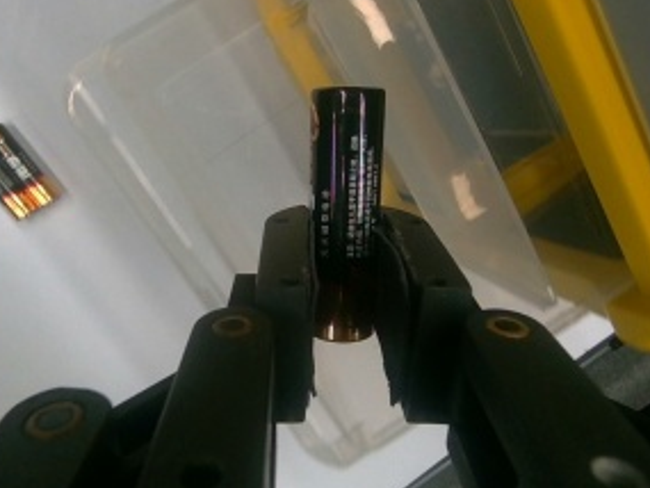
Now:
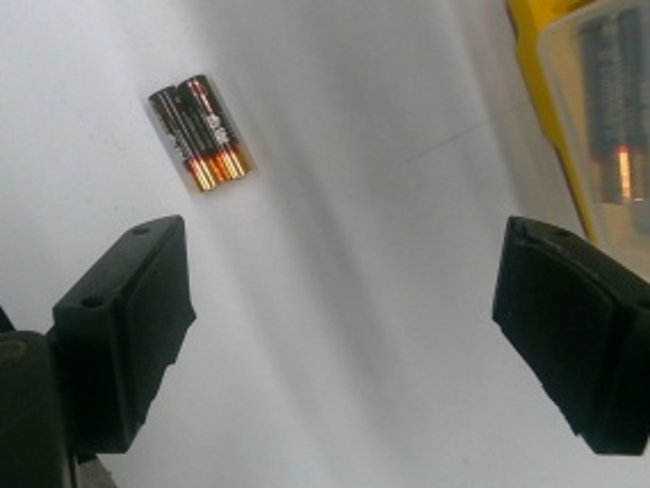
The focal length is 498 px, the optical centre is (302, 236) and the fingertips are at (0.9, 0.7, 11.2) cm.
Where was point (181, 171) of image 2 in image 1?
[0, 204]
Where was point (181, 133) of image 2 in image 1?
out of view
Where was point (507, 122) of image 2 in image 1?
[283, 118]
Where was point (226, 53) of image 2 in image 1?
[22, 101]
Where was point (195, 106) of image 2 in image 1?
out of view
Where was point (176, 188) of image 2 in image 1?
[0, 218]
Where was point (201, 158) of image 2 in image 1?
[12, 192]
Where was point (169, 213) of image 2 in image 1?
[0, 239]
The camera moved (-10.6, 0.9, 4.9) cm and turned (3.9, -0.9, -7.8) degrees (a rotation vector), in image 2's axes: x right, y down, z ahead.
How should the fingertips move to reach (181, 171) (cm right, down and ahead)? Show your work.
In image 1: (0, 204)
Lens distortion: small
With the camera's turn undone = (0, 204) rotated by (-3.9, 0.9, 7.8) degrees = (17, 198)
Disparity in x = 17 - 181 = -164 px
Pixels from centre = 17 - 302 = -285 px
Depth = (focal length * move right - pixels from centre * move ahead) / disparity = (498 * (-10.6) - (-285) * 4.9) / (-164) = (-5278.8 - (-1396.5)) / (-164) = -3882.3 / (-164) = 23.7 cm
Right of the camera = (x - centre x) * depth / focal length = (181 - 302) * 23.7 / 498 = -5.8 cm
Down from the camera = (y - centre y) * depth / focal length = (171 - 236) * 23.7 / 498 = -3.1 cm
Offset = (right, down, depth) - fingertips = (-5.8, -3.1, 23.7) - (0.9, 0.7, 11.2) = (-6.7, -3.8, 12.5) cm
Would the fingertips close on that exact spot? no
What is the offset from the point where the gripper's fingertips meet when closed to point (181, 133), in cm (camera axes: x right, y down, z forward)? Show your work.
In image 1: out of view, so can't triangulate
Estimated depth ~ 22.3 cm
Right of the camera = (x - centre x) * depth / focal length = (181 - 302) * 22.3 / 498 = -5.4 cm
Down from the camera = (y - centre y) * depth / focal length = (133 - 236) * 22.3 / 498 = -4.6 cm
Offset = (right, down, depth) - fingertips = (-5.4, -4.6, 22.3) - (0.9, 0.7, 11.2) = (-6.3, -5.3, 11.1) cm
Would the fingertips close on that exact spot? no
